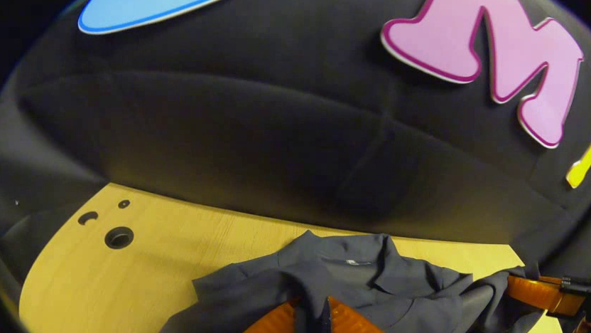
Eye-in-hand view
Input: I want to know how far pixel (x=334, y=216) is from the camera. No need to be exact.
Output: 35 centimetres
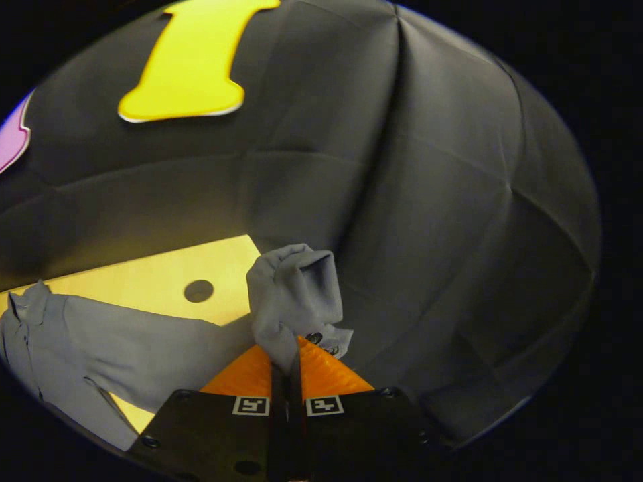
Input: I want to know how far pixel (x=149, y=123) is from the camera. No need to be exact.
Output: 12 centimetres
